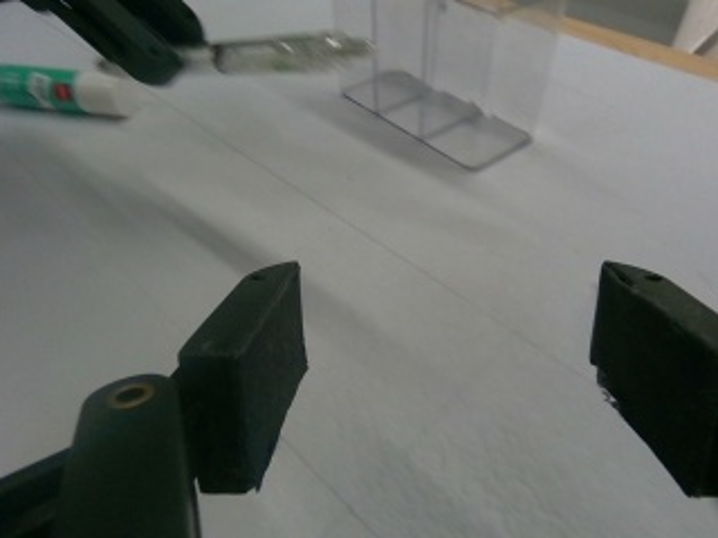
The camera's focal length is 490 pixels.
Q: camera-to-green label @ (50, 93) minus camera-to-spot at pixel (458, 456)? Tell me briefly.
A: Close to 15.5 centimetres.
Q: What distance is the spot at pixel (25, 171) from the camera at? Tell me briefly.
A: 28.5 centimetres or so.
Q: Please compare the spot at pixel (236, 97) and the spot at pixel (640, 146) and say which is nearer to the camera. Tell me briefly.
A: The spot at pixel (640, 146).
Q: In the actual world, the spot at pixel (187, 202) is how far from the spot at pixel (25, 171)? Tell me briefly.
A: Straight line: 10.0 centimetres.
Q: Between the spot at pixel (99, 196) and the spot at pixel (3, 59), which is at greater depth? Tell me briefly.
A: Looks like the spot at pixel (3, 59).
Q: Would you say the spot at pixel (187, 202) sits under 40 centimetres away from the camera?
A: Yep
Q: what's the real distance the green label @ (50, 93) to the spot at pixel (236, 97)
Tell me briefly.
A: Roughly 10.8 centimetres in a straight line.
